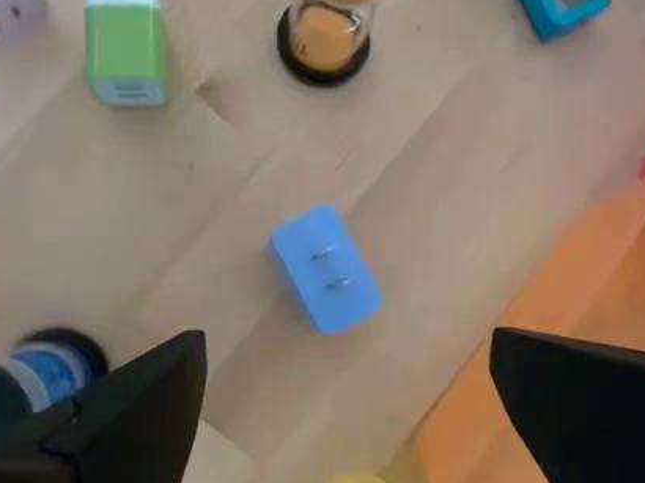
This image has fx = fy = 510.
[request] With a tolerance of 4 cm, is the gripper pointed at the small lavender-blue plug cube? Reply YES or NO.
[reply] YES
